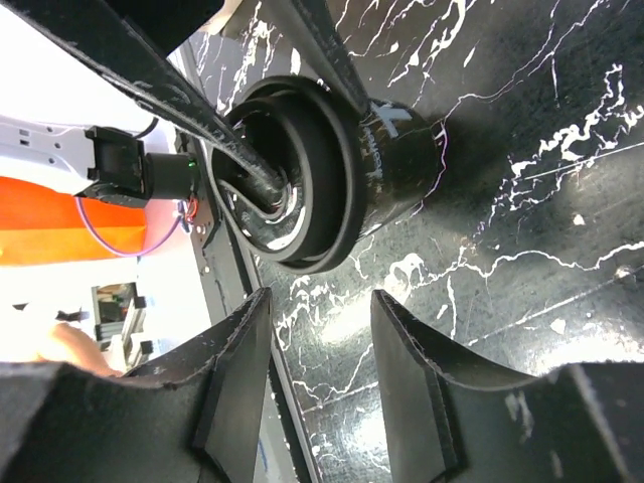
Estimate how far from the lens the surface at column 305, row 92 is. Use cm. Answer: 15.7
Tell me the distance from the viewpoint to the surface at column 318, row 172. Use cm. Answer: 14.8
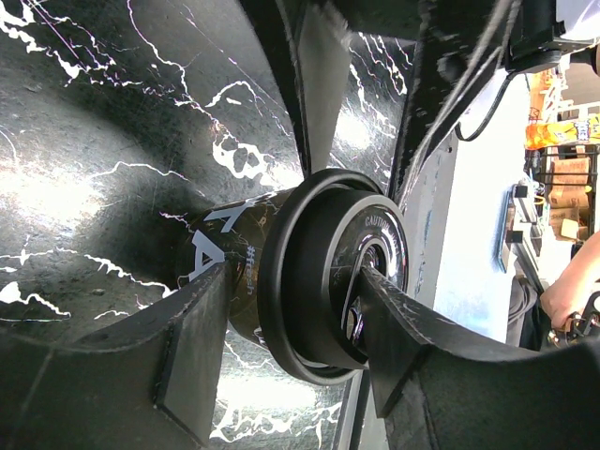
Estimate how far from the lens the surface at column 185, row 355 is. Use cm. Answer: 8.7
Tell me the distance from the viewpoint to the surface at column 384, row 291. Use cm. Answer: 11.3
